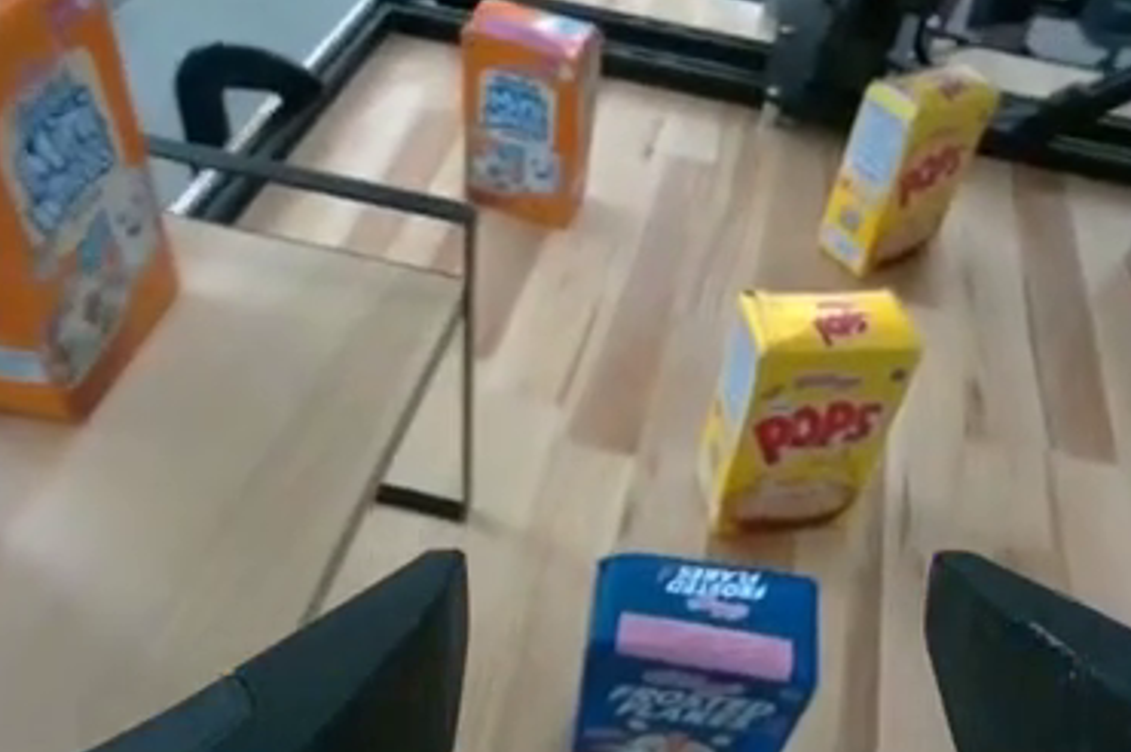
Operator: If the yellow cereal box at column 820, row 356 were slid to the orange cereal box at column 530, row 50, which way would it move in the image, down or up?
Robot: up
Operator: Compared with the yellow cereal box at column 820, row 356, is the orange cereal box at column 530, row 50 on the right or the left in the picture?
Robot: left
Operator: So to get the orange cereal box at column 530, row 50 to the blue box at column 698, row 677, are we moving it closer to the camera or farther from the camera?
Robot: closer
Operator: Hey, can you tell me if the orange cereal box at column 530, row 50 is wider than 3 centimeters?
Robot: yes
Operator: Where the blue box at column 698, row 677 currently is, that's where the yellow cereal box at column 820, row 356 should go; what's the move in the camera's left/right, up/down and forward/back directions? (in centimeters)
Robot: 5.9 centimeters left; 10.9 centimeters down; 10.1 centimeters back
